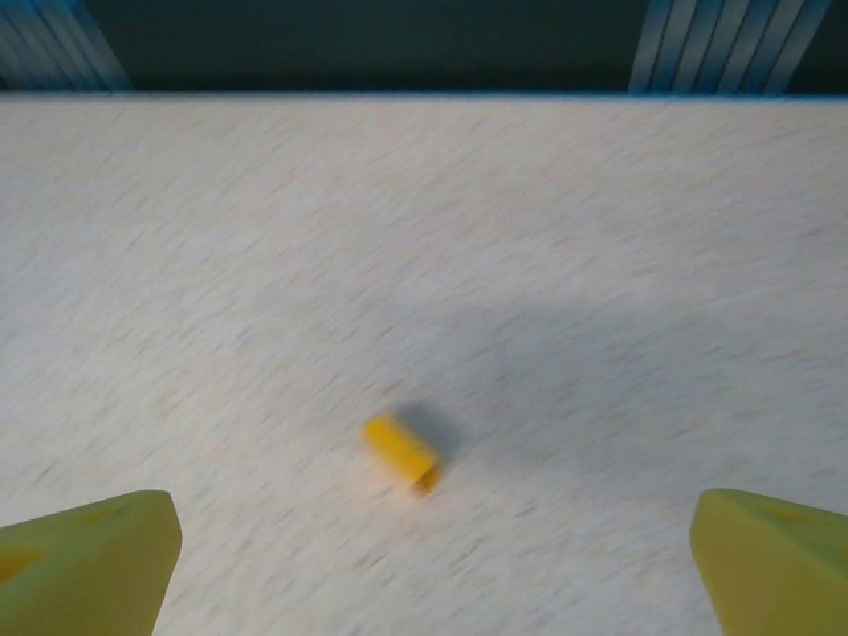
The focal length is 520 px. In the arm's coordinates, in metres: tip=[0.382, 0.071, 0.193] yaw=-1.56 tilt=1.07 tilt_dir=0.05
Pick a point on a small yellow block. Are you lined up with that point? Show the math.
Small yellow block: at (404, 451)
Spot straight below the gripper: (464, 619)
Gap right in the picture ≈ -0.024 m
Gap up in the picture ≈ 0.069 m
Picture right, in the arm's axes = (cos(yaw), sin(yaw)) = (cos(-1.56), sin(-1.56)) = (0.011, -1.000)
Picture up, in the arm's axes = (-sin(yaw), cos(yaw)) = (1.000, 0.011)
Move = gap right × picture right + gap up × picture up = -0.024 × (0.011, -1.000) + 0.069 × (1.000, 0.011) = (0.069, 0.025) m
New position = tip + move = (0.382, 0.071) + (0.069, 0.025) = (0.451, 0.096) m
Length of the move = √(0.069² + 0.025²) = 0.073 m
Lined up (within 0.02 m)? 0.073 ≥ 0.02, so no
